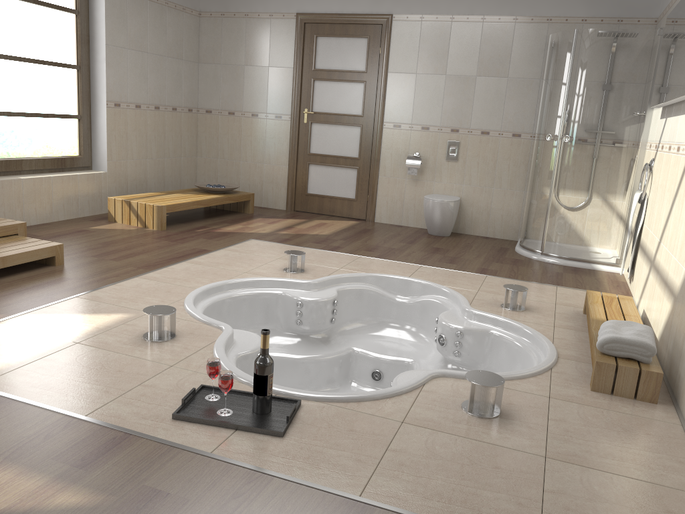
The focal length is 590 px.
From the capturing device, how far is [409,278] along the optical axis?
13.6ft

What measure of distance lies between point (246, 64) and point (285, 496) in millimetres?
5801

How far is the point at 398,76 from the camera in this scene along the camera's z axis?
6.10 m

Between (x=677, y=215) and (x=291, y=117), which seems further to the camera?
(x=291, y=117)

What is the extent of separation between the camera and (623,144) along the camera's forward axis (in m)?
4.72

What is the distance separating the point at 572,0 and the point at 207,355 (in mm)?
4782

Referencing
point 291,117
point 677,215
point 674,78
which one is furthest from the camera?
point 291,117

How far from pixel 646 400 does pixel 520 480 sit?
96 cm

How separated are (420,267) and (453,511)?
2.97 metres

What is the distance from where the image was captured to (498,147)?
5889 millimetres

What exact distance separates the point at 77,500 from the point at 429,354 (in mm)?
2595

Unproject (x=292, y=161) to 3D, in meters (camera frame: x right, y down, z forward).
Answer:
(-0.56, -1.07, 6.68)

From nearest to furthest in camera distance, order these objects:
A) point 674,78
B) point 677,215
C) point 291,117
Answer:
point 677,215 → point 674,78 → point 291,117

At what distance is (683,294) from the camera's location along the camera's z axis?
8.80 feet

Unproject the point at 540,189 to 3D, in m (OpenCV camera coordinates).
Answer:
(1.71, -0.58, 5.14)

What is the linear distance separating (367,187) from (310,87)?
1.26 meters

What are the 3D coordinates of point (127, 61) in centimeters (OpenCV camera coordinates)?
(-209, -191, 578)

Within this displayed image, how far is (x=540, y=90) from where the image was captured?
5.66 m

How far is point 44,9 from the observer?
503 cm

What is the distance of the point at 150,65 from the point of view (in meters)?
6.10

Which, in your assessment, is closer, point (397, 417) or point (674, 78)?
point (397, 417)

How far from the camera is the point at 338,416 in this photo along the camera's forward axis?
2.17 meters

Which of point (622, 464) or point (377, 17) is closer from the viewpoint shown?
point (622, 464)
